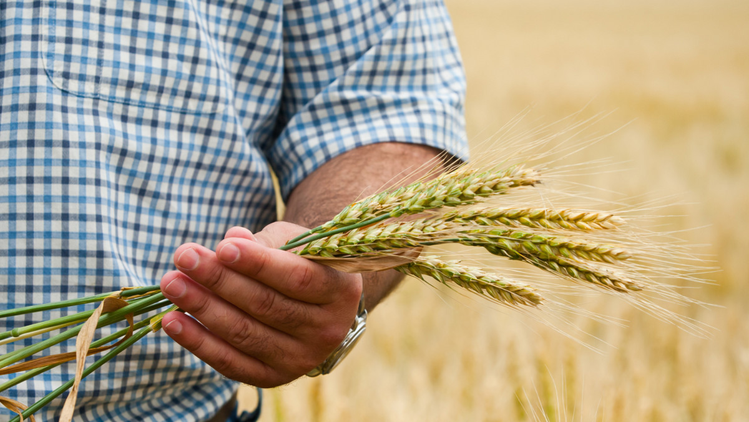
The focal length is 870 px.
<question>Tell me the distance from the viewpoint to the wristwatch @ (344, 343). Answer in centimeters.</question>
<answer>It's roughly 55.0 cm from the lens.</answer>
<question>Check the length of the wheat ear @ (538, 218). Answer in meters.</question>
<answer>Roughly 0.089 m.</answer>
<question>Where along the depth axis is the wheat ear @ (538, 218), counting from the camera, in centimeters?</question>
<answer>Depth: 42.9 cm.</answer>
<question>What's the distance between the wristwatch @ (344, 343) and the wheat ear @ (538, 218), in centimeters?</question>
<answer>Close to 17.7 cm.</answer>
